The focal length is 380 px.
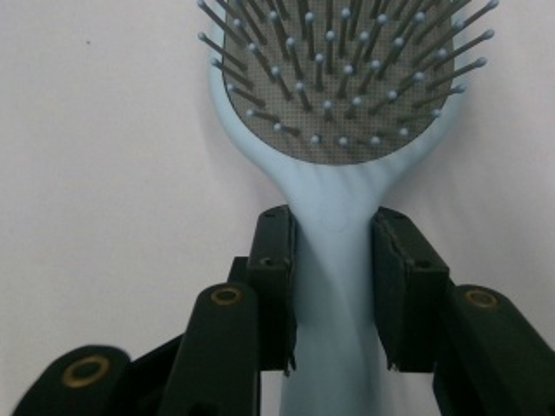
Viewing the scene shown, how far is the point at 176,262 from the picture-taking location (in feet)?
0.383

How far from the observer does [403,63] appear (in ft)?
0.276

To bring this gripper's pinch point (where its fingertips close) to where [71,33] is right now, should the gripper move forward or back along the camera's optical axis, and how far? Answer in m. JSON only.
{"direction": "forward", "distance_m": 0.019}

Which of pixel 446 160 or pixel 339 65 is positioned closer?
pixel 339 65

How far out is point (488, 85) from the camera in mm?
117

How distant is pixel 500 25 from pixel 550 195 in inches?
2.27

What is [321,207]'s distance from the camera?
3.40 inches

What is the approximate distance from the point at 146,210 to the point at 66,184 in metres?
0.028

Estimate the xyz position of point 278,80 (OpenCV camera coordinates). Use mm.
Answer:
(0, -28, 83)

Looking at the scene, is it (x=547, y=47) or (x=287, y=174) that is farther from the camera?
(x=547, y=47)

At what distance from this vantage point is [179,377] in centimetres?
5.1

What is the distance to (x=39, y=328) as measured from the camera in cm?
11.7

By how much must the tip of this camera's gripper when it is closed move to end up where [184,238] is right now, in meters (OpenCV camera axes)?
(-0.042, 0.003, 0.006)

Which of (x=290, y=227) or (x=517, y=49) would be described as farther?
(x=517, y=49)

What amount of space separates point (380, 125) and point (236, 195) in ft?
0.167

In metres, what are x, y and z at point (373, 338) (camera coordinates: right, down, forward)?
(0.022, 0.029, 0.084)

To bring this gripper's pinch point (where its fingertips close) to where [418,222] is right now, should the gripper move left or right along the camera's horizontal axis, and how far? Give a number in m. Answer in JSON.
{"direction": "right", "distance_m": 0.029}

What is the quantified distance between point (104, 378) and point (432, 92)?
0.085 meters

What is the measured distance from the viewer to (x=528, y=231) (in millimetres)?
109

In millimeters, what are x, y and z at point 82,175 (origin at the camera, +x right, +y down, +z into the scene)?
(-62, -10, 123)

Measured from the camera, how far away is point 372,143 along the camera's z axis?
3.38 inches

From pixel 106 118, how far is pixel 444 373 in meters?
0.119

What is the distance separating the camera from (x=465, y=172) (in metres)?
0.113

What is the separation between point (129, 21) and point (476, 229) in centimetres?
13.2

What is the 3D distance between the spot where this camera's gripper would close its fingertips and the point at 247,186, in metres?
0.027
